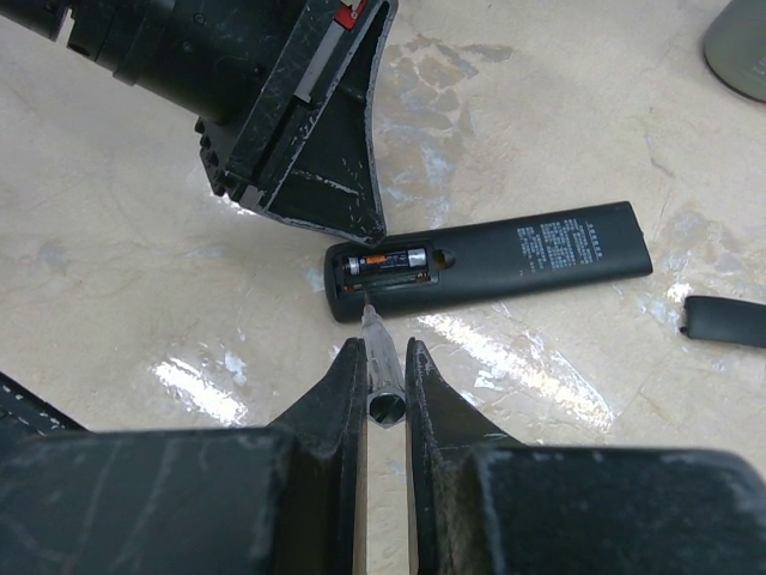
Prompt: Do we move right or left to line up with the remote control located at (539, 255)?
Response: Right

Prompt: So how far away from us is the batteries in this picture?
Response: 26.3 cm

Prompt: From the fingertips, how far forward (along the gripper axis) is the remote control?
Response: 10.5 cm

